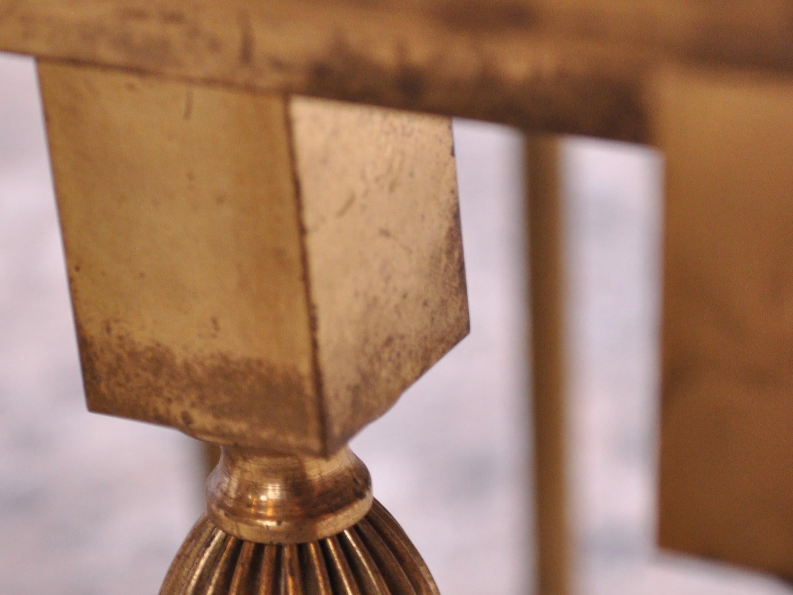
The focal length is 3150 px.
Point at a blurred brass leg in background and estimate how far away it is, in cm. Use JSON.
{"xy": [552, 416], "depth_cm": 155.3}
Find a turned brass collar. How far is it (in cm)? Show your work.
Pixel: (288, 494)
Opposite edges: (207, 496), (370, 493)
Apparent size = √((370 − 207)² + (496 − 493)²) = 163 px
Actual size ≈ 2.3 cm
Distance from the camera = focal length × actual size / apparent size = 3150 × 2.3 / 163 = 44.4 cm
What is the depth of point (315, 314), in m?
0.394
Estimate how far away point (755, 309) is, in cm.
35.2
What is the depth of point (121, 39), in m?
0.380
